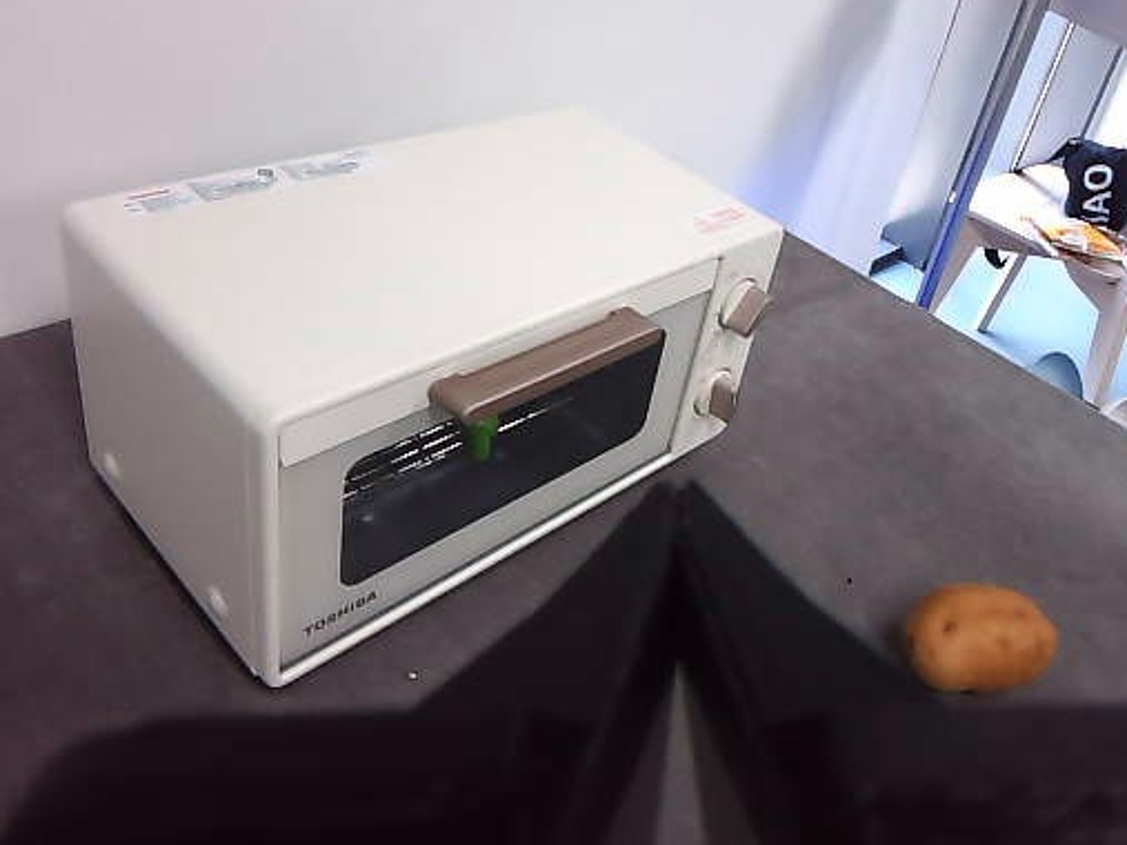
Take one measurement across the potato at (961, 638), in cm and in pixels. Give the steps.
Actual size ≈ 9.3 cm
Edge pixels: (905, 638), (1059, 638)
Size in the image = 1059 - 905 = 154 px
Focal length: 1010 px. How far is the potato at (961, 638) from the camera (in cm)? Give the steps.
Distance from the camera = focal length · actual size / size in the image = 1010 · 9.3 / 154 = 61.0 cm
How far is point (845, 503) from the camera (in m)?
0.752
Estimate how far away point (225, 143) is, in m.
0.771
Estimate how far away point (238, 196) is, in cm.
55.1
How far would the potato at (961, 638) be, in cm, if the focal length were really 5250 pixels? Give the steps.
Distance from the camera = focal length · actual size / size in the image = 5250 · 9.3 / 154 = 317.0 cm
